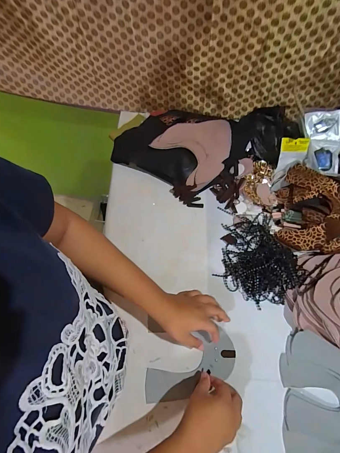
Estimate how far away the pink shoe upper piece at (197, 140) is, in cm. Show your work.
Opposite edges: (149, 146), (231, 129)
Actual size ~ 20.3 cm
Size in the image = sqrt((231 - 149)**2 + (146 - 129)**2) = 84 px
Focal length ~ 240 px
Distance = focal length * actual size / size in the image = 240 * 20.3 / 84 = 58.0 cm
